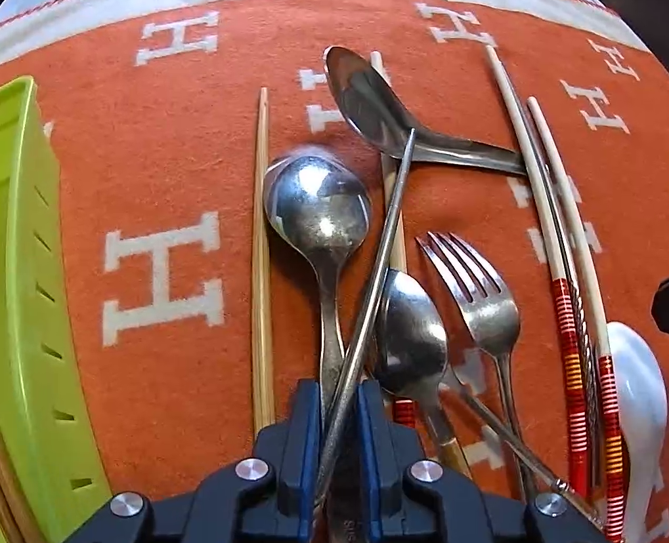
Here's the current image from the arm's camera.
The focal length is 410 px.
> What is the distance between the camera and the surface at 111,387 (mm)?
119 millimeters
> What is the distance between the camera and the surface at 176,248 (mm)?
141 millimeters
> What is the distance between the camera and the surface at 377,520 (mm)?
67 millimeters
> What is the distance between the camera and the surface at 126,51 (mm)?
183 millimeters
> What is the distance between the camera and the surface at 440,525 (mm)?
61 millimeters
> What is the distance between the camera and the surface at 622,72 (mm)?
251 millimeters
